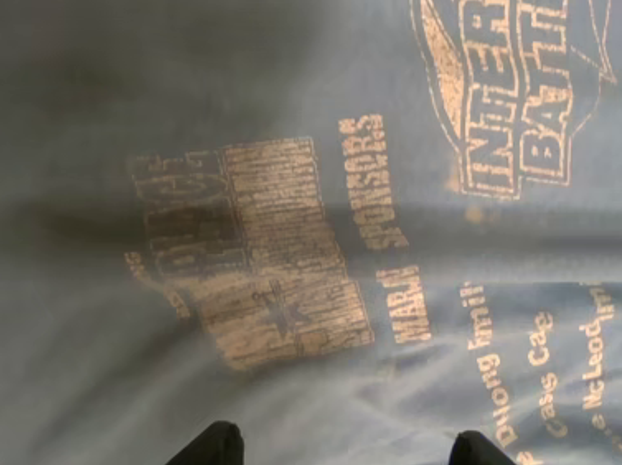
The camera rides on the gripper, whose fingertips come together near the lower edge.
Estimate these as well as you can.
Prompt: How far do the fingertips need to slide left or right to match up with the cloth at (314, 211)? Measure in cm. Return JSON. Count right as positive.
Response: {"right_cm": -1.0}

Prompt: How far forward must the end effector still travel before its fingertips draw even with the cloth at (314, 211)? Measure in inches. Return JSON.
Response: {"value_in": 3.2}

